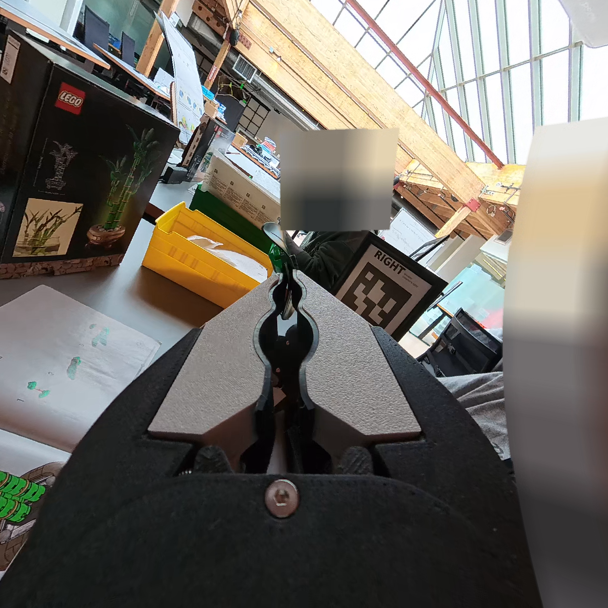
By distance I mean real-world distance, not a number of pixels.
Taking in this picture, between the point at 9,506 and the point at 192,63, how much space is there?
1.635m

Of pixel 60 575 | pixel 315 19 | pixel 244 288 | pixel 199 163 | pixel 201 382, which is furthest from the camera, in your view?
pixel 315 19

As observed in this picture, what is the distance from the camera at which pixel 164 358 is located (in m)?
0.083

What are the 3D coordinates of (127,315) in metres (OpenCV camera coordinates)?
(-0.279, 0.017, 0.433)

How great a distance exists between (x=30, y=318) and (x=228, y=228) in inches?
24.07

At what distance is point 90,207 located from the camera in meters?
0.380

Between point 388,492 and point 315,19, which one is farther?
point 315,19

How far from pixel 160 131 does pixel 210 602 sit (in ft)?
1.661

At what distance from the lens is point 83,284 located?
422 millimetres

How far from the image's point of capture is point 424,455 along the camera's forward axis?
62 millimetres

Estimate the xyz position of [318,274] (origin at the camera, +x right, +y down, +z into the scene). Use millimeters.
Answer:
(50, -116, 1114)

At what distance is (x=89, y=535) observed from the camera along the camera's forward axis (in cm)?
4.5

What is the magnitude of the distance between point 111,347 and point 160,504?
400mm

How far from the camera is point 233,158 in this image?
7.016ft

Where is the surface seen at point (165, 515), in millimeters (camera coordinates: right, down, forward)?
(-24, 36, 48)

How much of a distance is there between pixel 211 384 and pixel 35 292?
0.436m

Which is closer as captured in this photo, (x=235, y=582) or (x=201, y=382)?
(x=235, y=582)

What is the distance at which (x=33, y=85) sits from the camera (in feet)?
0.849

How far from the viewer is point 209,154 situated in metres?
1.187

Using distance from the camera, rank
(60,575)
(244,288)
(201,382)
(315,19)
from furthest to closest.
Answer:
(315,19), (244,288), (201,382), (60,575)

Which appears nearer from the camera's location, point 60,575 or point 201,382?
point 60,575

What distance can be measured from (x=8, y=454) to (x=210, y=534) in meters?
0.305

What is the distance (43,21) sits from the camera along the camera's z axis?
1887 millimetres
